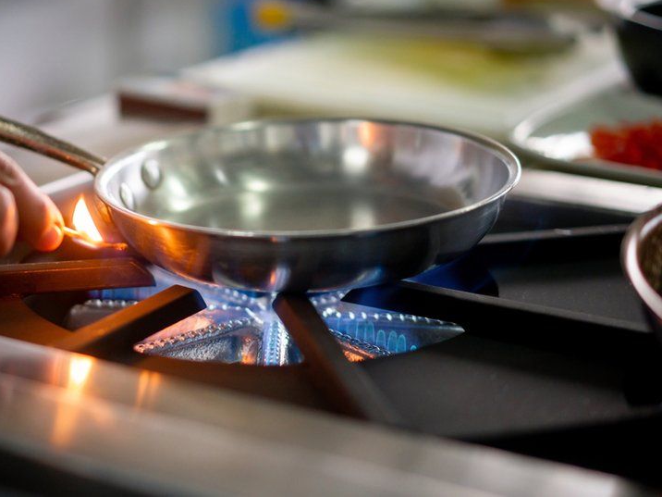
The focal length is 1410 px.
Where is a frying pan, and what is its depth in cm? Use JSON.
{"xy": [279, 192], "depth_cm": 73.6}
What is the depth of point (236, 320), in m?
0.639
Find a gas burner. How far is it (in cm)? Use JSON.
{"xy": [261, 326], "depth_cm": 63.8}
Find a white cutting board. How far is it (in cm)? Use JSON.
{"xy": [414, 78], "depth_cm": 117.8}
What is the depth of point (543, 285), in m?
0.672
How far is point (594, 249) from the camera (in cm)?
69.3
